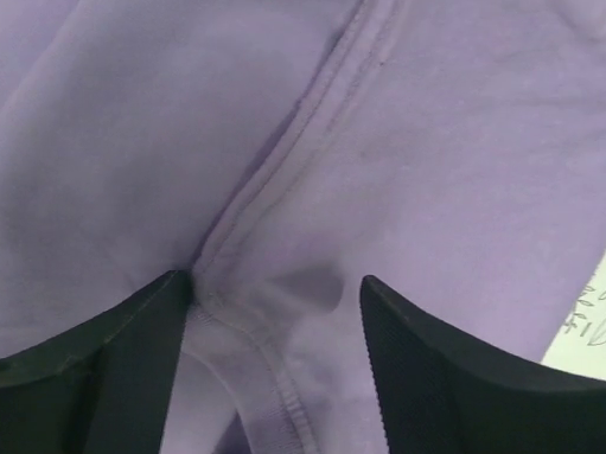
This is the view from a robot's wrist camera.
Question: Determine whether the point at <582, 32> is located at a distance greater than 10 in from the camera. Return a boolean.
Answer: False

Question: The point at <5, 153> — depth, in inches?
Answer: Roughly 4.8 in.

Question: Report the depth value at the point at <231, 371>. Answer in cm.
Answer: Roughly 16.0 cm.

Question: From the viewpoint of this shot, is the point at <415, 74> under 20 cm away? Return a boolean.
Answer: True

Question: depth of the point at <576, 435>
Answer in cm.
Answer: Roughly 5.0 cm.

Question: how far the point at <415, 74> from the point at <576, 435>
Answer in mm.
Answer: Roughly 115 mm.

